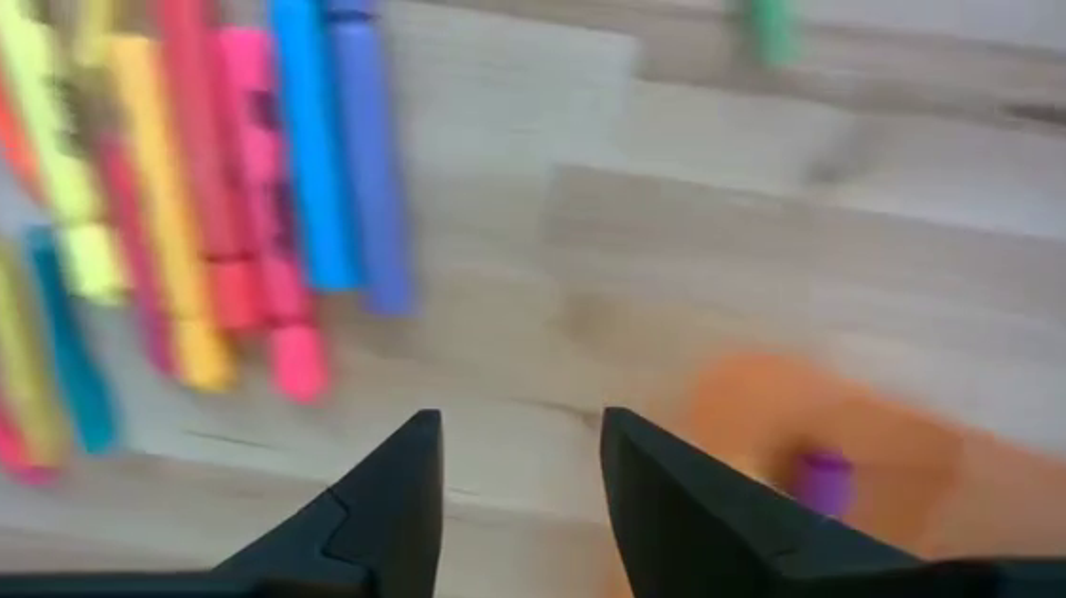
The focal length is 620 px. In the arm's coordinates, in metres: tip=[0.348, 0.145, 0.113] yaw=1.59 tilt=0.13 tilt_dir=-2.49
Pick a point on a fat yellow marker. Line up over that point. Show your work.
Fat yellow marker: at (6, 305)
Where the gripper would land: (530, 306)
Offset right in the image ≈ -0.192 m
Offset up in the image ≈ -0.001 m
Image right, in the arm's axes = (cos(yaw), sin(yaw)) = (cos(1.59), sin(1.59)) = (-0.019, 1.000)
Image up, in the arm's axes = (-sin(yaw), cos(yaw)) = (-1.000, -0.019)
Move = offset right · image right + offset up · image up = -0.192 · (-0.019, 1.000) + (-0.001) · (-1.000, -0.019) = (0.005, -0.192) m
Target = tip + move = (0.348, 0.145) + (0.005, -0.192) = (0.353, -0.047) m
Distance to move = √(0.005² + (-0.192)²) = 0.192 m
Lined up to begin with (within 0.02 m)? 0.192 ≥ 0.02, so no
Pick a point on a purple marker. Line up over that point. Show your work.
Purple marker: at (362, 84)
Where the gripper would land: (530, 306)
Offset right in the image ≈ -0.056 m
Offset up in the image ≈ 0.074 m
Image right, in the arm's axes = (cos(yaw), sin(yaw)) = (cos(1.59), sin(1.59)) = (-0.019, 1.000)
Image up, in the arm's axes = (-sin(yaw), cos(yaw)) = (-1.000, -0.019)
Move = offset right · image right + offset up · image up = -0.056 · (-0.019, 1.000) + 0.074 · (-1.000, -0.019) = (-0.073, -0.057) m
Target = tip + move = (0.348, 0.145) + (-0.073, -0.057) = (0.275, 0.088) m
Distance to move = √((-0.073)² + (-0.057)²) = 0.093 m
Lined up to begin with (within 0.02 m)? 0.093 ≥ 0.02, so no
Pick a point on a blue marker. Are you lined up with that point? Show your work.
Blue marker: at (324, 148)
Where the gripper would land: (530, 306)
Offset right in the image ≈ -0.068 m
Offset up in the image ≈ 0.054 m
Image right, in the arm's axes = (cos(yaw), sin(yaw)) = (cos(1.59), sin(1.59)) = (-0.019, 1.000)
Image up, in the arm's axes = (-sin(yaw), cos(yaw)) = (-1.000, -0.019)
Move = offset right · image right + offset up · image up = -0.068 · (-0.019, 1.000) + 0.054 · (-1.000, -0.019) = (-0.053, -0.069) m
Target = tip + move = (0.348, 0.145) + (-0.053, -0.069) = (0.295, 0.076) m
Distance to move = √((-0.053)² + (-0.069)²) = 0.087 m
Lined up (within 0.02 m)? 0.087 ≥ 0.02, so no
